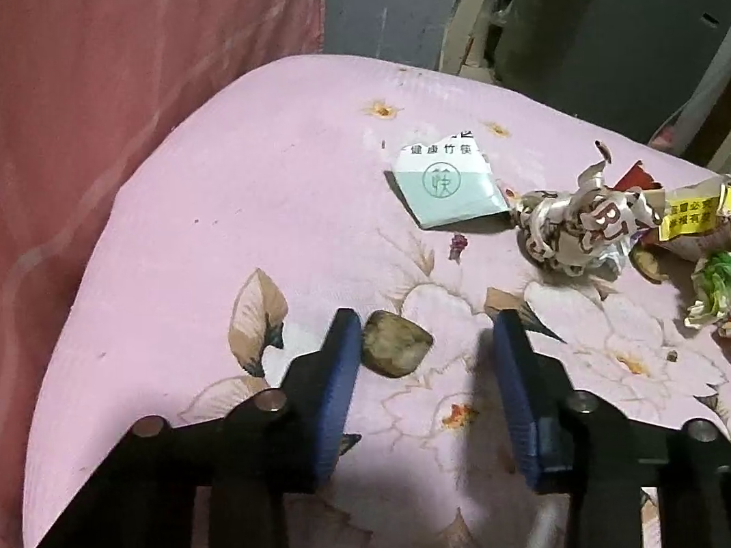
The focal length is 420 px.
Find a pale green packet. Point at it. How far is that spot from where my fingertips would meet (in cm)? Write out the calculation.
Where the fingertips would meet: pixel (423, 323), depth: about 13.1 cm
Pale green packet: pixel (445, 181), depth: about 16.0 cm
Ahead = object depth - fingertip depth = 16.0 - 13.1 = 2.9 cm
Right of the fingertips: about 0.8 cm
Down from the fingertips: about -4.7 cm
Straight-line distance = sqrt(ahead^2 + right^2 + down^2) = sqrt(2.9^2 + 0.8^2 + (-4.7)^2) = 5.6 cm
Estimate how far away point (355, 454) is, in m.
0.091
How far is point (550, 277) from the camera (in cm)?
16.3
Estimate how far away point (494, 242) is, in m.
0.165
